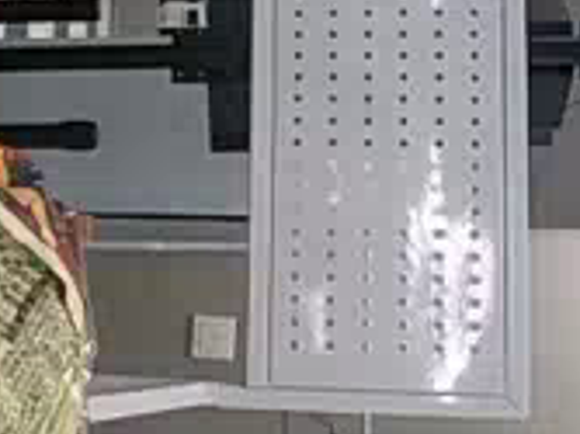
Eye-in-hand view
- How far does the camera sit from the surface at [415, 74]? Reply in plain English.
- The estimated depth of the surface at [415, 74] from the camera is 56.5 centimeters.
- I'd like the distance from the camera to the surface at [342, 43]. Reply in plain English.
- The camera is separated from the surface at [342, 43] by 56.4 centimeters.
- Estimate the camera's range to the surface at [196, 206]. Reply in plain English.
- In camera coordinates, the surface at [196, 206] has a depth of 223.7 centimeters.
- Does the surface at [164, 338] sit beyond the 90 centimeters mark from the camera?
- yes
